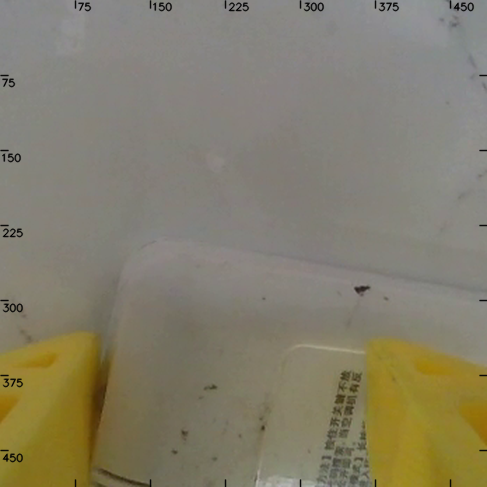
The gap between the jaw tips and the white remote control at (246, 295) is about 0.7 in.
